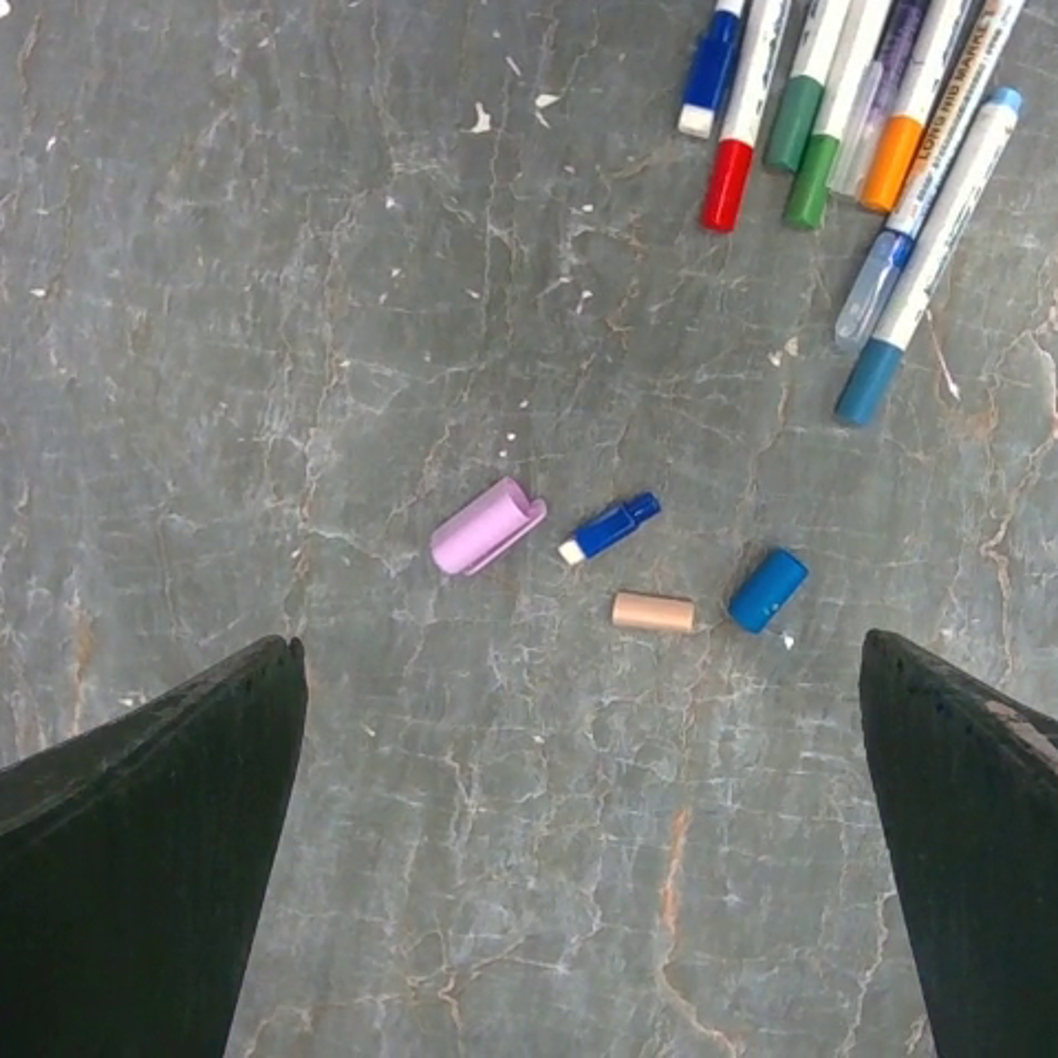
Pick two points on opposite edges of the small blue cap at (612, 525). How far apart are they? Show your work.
Physical span ≈ 4.1 cm
Edges: (563, 557), (656, 497)
Span in pixels = √((656 - 563)² + (557 - 497)²) = 111 px
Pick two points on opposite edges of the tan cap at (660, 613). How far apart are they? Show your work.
Physical span ≈ 3.2 cm
Edges: (611, 608), (694, 617)
Span in pixels = √((694 - 611)² + (617 - 608)²) = 83 px
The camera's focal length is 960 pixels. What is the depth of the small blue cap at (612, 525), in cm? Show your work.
Depth = focal length · physical span / span in pixels = 960 · 4.1 / 111 = 35.5 cm
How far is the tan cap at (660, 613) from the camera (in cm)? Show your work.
Depth = focal length · physical span / span in pixels = 960 · 3.2 / 83 = 37.0 cm
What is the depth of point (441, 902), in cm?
40.0
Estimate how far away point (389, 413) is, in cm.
37.5
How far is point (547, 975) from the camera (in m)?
0.398
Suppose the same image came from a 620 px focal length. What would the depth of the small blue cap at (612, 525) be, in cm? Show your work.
Depth = focal length · physical span / span in pixels = 620 · 4.1 / 111 = 22.9 cm
